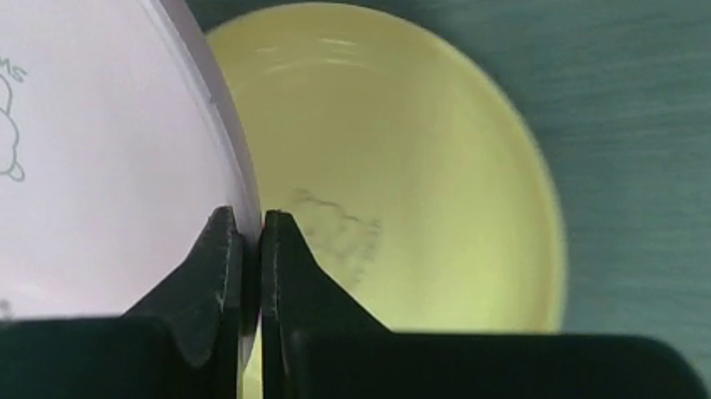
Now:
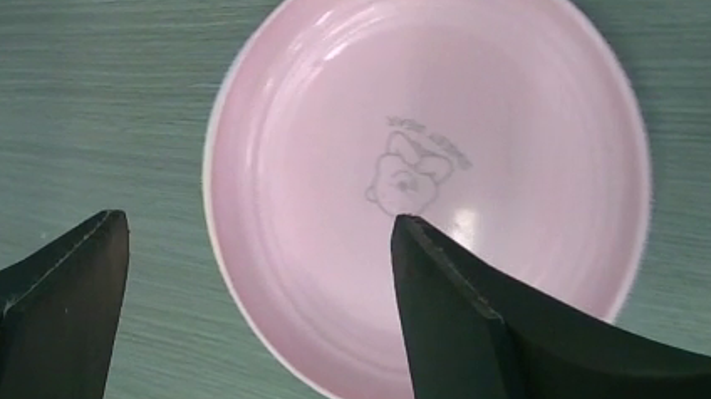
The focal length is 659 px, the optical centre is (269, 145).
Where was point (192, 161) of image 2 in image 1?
hidden
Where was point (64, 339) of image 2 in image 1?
on the gripper
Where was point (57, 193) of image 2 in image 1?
out of view
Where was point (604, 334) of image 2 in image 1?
on the gripper
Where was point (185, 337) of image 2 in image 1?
out of view
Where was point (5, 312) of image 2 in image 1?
on the gripper
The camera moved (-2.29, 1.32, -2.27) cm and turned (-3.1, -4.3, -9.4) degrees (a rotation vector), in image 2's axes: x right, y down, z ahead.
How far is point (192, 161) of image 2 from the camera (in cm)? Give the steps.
In image 1: hidden, so can't triangulate
Estimated depth ≈ 37.7 cm
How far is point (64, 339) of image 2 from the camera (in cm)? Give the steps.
In image 1: it moves with the camera, so can't triangulate
Estimated depth ≈ 10.4 cm
